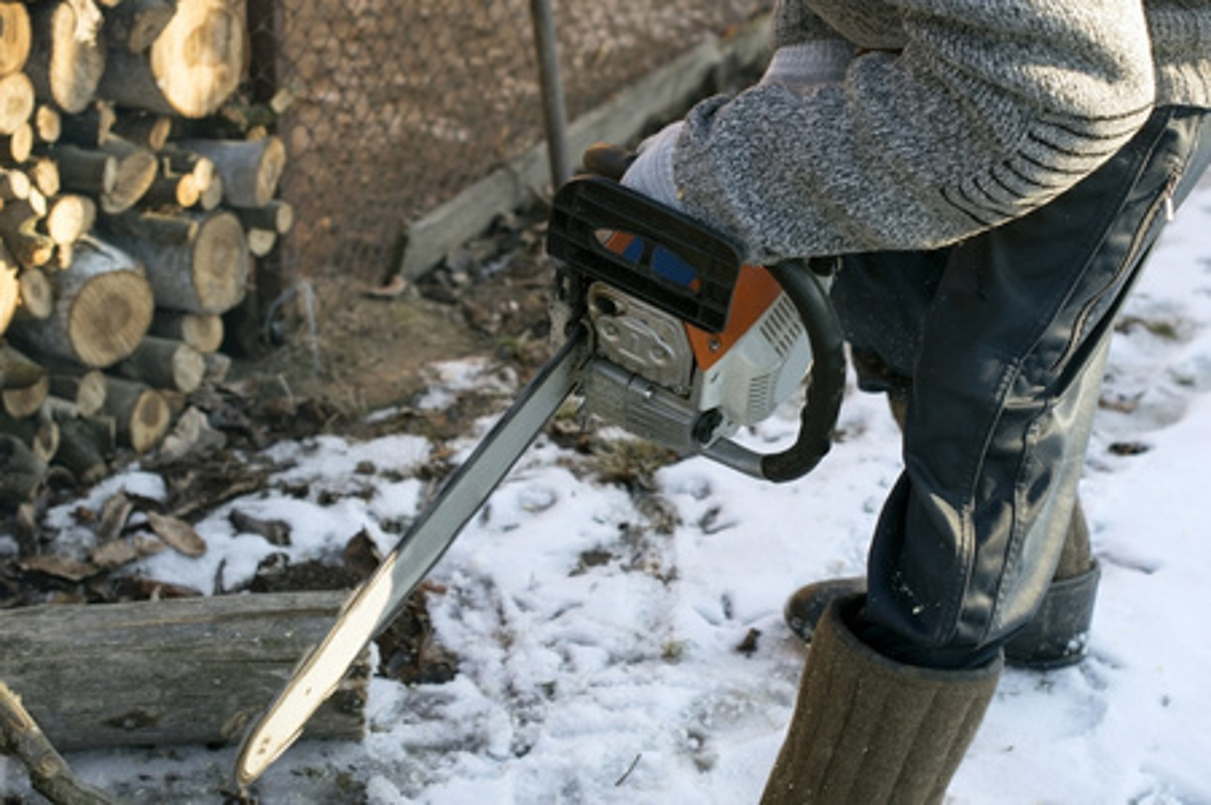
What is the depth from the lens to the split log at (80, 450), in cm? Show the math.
Opposite edges: (83, 419), (83, 482)
Physical span parallel to the image plane ~ 14.0 cm
Apparent span = 482 - 419 = 63 px
Focal length ~ 1420 px
Depth = focal length * physical span / apparent span = 1420 * 14.0 / 63 = 315.6 cm
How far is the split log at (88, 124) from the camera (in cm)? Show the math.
Opposite edges: (61, 121), (115, 121)
Physical span parallel to the image plane ~ 11.6 cm
Apparent span = 115 - 61 = 54 px
Depth = focal length * physical span / apparent span = 1420 * 11.6 / 54 = 305.0 cm
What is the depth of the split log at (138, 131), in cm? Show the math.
Opposite edges: (117, 119), (169, 136)
Physical span parallel to the image plane ~ 12.3 cm
Apparent span = sqrt((169 - 117)**2 + (136 - 119)**2) = 55 px
Depth = focal length * physical span / apparent span = 1420 * 12.3 / 55 = 317.6 cm
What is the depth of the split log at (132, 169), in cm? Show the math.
Opposite edges: (111, 133), (111, 214)
Physical span parallel to the image plane ~ 17.7 cm
Apparent span = 214 - 133 = 81 px
Depth = focal length * physical span / apparent span = 1420 * 17.7 / 81 = 310.3 cm
